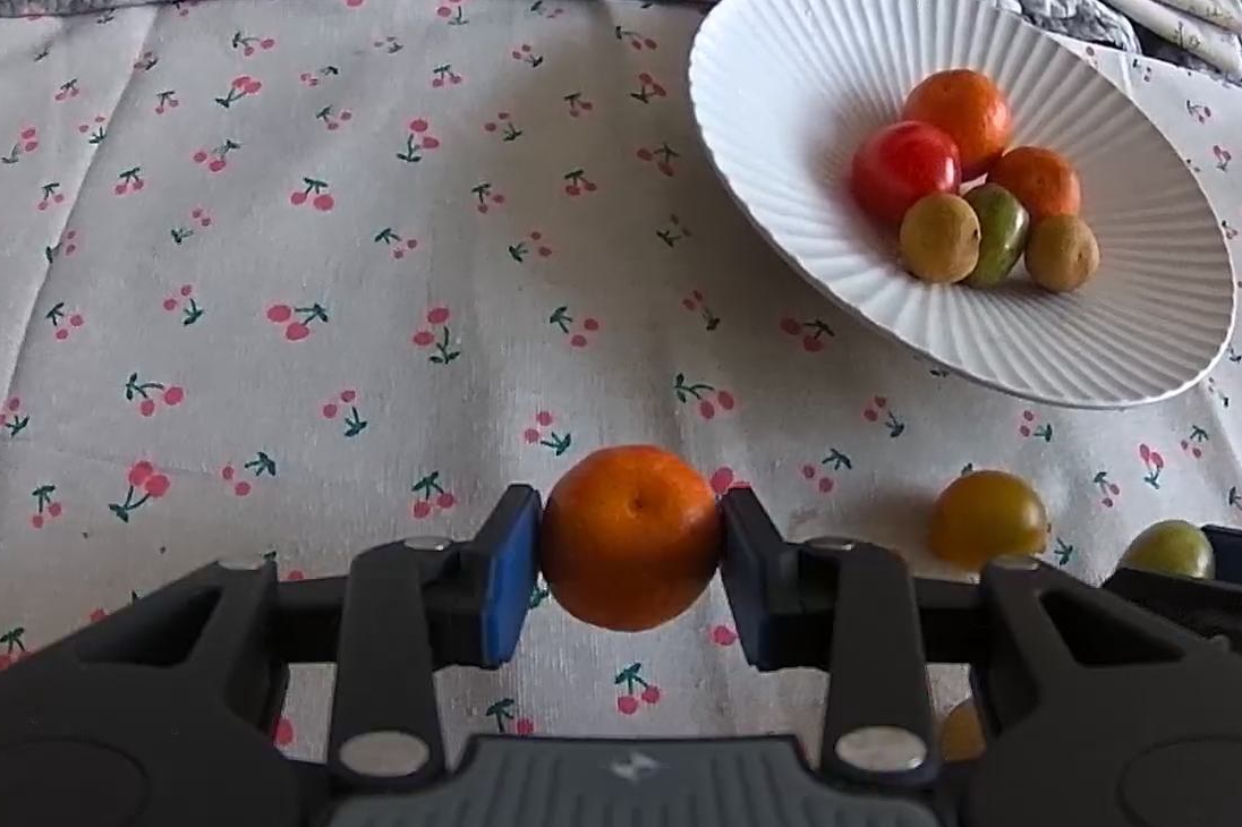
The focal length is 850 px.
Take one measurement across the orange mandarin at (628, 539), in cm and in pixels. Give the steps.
Actual span: about 3.3 cm
Edges: (620, 631), (638, 445)
Apparent span = sqrt((638 - 620)^2 + (631 - 445)^2) = 187 px
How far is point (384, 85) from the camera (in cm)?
28.9
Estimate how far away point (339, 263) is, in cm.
24.3
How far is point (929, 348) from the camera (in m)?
0.210
